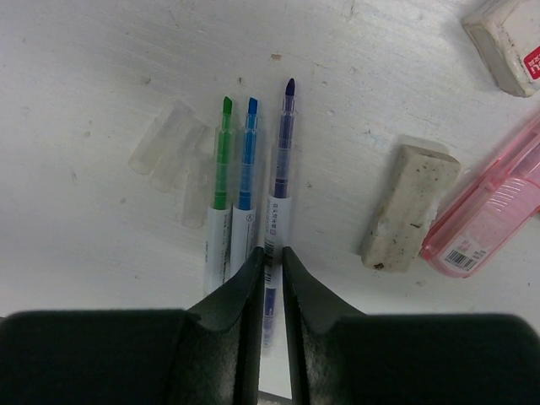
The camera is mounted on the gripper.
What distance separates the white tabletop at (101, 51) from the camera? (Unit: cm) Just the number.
12.1
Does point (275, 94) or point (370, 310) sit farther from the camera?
point (370, 310)
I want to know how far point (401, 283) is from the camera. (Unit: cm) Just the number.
16.1
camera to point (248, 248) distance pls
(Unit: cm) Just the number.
15.3
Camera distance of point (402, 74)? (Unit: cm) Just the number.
11.8
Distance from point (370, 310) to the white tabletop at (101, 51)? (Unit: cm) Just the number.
16.6
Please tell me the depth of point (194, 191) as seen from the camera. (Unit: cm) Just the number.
14.6
